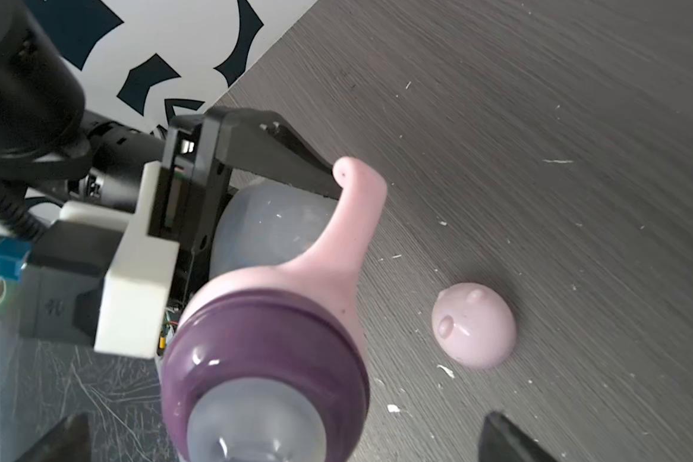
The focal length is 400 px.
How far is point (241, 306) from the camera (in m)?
0.112
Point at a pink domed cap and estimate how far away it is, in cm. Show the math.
Location: (475, 327)
Endpoints: (456, 360), (492, 289)
Size in the image = √((492 - 456)² + (360 - 289)²) = 80 px
Real size ≈ 6.2 cm
Distance = focal length × real size / size in the image = 400 × 6.2 / 80 = 31.0 cm
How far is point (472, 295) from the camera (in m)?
0.329
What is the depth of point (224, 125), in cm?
18.2
